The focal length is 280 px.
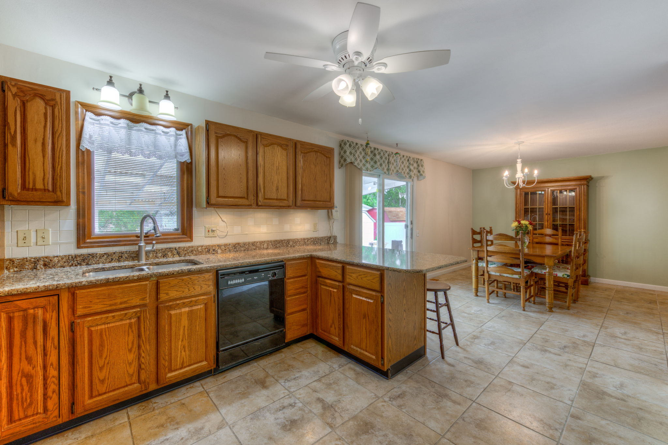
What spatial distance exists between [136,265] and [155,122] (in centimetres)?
118

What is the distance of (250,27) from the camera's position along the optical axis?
1.68 meters

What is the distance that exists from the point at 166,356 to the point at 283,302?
3.06 feet

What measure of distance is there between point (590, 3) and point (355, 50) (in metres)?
1.25

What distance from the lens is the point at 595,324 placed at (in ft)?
10.2

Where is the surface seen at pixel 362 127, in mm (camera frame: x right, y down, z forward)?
(362, -1195, 3480)

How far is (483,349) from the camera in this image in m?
2.55

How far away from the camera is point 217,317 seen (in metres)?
2.13

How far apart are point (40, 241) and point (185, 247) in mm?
907

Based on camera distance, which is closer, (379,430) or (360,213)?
(379,430)

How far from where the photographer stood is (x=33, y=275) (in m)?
1.70

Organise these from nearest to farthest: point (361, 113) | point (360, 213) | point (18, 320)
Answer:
point (18, 320) < point (361, 113) < point (360, 213)

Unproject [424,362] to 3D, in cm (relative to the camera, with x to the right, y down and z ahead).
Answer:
(76, 118, 234)

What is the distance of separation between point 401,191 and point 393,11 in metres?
3.55

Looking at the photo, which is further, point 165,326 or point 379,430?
point 165,326

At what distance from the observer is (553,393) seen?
1.91 m

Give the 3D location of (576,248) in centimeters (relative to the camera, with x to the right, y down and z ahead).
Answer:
(332, 36, 381)

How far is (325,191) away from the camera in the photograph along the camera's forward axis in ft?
10.6

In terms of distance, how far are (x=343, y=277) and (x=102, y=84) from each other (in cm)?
244

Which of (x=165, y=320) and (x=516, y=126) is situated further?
(x=516, y=126)

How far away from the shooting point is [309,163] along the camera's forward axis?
10.0 ft

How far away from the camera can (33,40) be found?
5.84ft

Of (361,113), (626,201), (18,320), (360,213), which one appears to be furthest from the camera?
(626,201)
